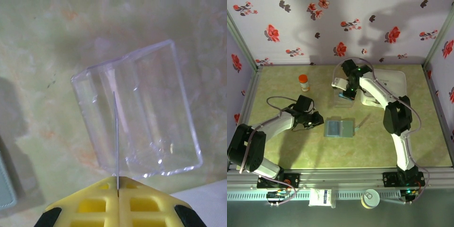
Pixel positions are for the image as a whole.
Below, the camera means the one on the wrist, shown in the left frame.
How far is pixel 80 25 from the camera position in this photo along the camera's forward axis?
0.601 feet

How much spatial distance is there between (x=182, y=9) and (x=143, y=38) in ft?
0.175

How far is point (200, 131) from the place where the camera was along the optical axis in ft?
0.699

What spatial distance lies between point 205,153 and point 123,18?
0.178 meters

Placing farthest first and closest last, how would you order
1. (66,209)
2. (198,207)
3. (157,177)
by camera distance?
(157,177)
(198,207)
(66,209)

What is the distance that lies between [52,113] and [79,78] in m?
0.046

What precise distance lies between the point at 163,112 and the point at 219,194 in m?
0.107

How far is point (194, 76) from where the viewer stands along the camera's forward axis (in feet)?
0.669

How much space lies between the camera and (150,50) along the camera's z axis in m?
0.194

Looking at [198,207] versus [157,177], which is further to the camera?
[157,177]

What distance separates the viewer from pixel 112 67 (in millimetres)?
192

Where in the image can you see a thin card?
[117, 137]

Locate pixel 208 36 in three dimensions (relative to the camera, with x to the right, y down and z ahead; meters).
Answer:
(0.105, -0.085, 0.200)

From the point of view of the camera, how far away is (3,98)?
7.20 inches

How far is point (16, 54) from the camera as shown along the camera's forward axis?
0.179 metres

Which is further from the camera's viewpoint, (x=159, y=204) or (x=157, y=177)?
(x=157, y=177)

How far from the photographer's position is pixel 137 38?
0.191 metres

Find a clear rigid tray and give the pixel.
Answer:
(160, 114)

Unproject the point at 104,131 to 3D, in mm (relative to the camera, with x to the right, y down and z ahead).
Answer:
(-10, 19, 199)
